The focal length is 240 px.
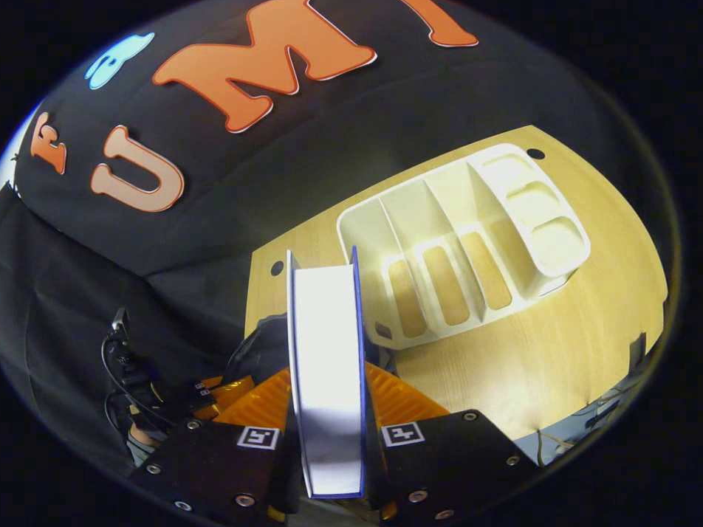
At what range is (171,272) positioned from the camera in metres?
0.75

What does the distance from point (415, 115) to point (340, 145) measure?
0.665ft

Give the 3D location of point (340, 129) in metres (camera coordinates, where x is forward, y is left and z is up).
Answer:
(0.449, 0.015, 0.338)

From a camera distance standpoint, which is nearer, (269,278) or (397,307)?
(397,307)

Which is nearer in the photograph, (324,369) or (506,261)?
(324,369)

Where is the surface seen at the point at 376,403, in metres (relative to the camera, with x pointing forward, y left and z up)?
(0.093, -0.014, -0.073)

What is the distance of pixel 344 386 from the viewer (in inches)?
4.15

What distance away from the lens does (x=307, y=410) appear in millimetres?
98

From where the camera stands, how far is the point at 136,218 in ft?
1.64

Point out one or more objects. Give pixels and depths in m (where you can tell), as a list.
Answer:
- wooden table (556,351)
- white plastic bookshelf (459,248): 0.449 m

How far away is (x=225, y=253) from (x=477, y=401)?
35.07 inches

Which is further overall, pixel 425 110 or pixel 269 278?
pixel 269 278

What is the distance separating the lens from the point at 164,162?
38.4 cm

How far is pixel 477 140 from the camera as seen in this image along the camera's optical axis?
528mm

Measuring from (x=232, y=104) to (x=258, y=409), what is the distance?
0.53 m

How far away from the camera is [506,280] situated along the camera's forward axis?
0.36 metres

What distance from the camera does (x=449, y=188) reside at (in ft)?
1.19

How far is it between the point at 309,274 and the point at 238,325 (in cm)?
99.8
